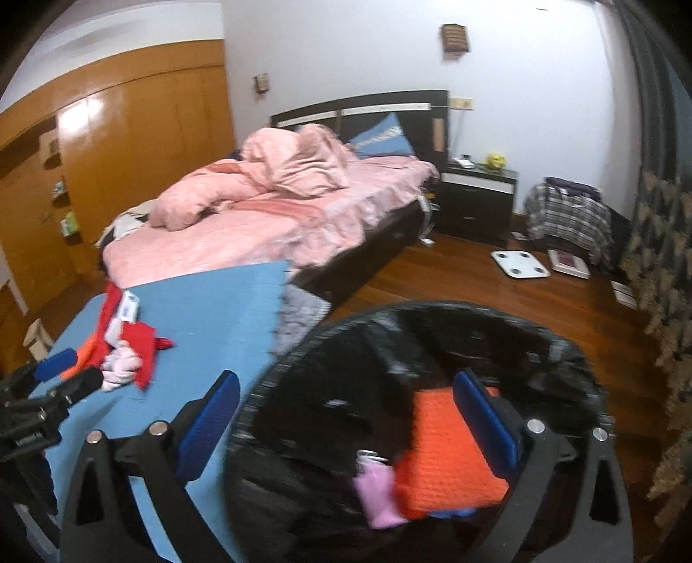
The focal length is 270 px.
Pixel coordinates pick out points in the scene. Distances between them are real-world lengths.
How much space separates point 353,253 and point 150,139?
2.961 metres

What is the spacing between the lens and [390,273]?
136.2 centimetres

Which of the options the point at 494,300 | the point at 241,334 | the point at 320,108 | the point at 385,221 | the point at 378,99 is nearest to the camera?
the point at 241,334

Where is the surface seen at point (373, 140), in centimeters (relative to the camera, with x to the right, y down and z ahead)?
(20.4, -113.9, 171.1)

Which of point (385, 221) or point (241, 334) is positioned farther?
point (385, 221)

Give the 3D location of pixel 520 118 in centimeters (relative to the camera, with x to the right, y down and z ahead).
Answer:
(119.4, -120.8, 122.0)

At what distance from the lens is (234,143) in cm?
302.8

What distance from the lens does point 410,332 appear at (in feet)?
0.997

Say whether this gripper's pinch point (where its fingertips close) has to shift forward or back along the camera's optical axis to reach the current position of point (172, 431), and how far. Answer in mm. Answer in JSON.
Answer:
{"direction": "back", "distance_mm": 70}

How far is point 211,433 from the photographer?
7.5 cm

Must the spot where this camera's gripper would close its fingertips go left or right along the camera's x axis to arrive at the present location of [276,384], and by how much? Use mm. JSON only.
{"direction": "left", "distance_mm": 68}

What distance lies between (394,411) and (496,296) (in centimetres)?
108.2

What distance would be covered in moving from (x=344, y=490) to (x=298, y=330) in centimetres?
33.9

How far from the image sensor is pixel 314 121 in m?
2.160

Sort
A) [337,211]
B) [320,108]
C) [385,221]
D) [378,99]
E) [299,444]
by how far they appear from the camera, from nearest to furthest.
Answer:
[299,444] < [337,211] < [385,221] < [378,99] < [320,108]

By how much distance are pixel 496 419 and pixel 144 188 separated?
346.3 centimetres

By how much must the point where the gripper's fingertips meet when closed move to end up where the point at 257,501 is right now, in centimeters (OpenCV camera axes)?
(-6.5, 11.2, 1.2)

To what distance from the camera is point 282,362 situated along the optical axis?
0.257 m

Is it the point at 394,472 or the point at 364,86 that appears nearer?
the point at 394,472

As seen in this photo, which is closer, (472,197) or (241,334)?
(241,334)

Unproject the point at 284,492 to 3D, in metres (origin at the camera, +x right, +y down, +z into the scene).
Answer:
(-0.048, 0.152, 0.161)

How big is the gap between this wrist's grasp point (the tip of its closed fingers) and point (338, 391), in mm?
165

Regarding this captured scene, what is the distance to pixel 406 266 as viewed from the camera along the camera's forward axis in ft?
4.641

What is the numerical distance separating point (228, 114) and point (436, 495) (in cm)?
404.7

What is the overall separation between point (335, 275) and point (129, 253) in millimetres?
915

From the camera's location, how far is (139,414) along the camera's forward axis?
0.217 metres

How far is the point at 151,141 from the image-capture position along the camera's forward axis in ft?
6.758
